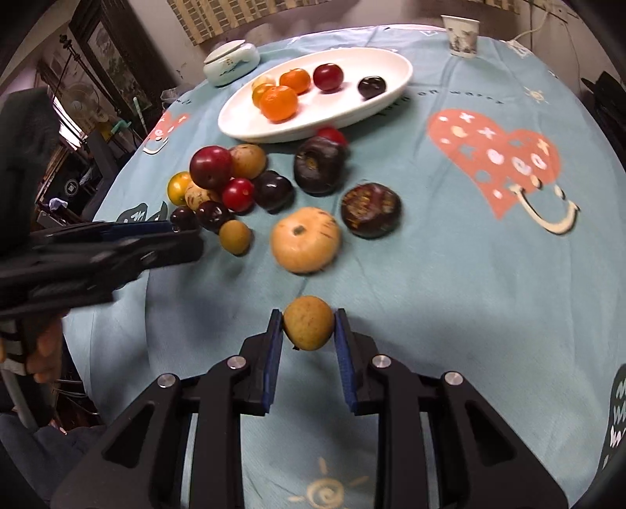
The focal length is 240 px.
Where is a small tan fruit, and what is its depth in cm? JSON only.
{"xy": [308, 325], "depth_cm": 10.5}
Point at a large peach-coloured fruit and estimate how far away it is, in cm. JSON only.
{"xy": [306, 240], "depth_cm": 14.2}
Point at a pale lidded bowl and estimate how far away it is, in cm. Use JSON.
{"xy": [231, 63], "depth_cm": 37.0}
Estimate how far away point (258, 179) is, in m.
0.19
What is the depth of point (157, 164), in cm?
32.6
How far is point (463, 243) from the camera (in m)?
0.14
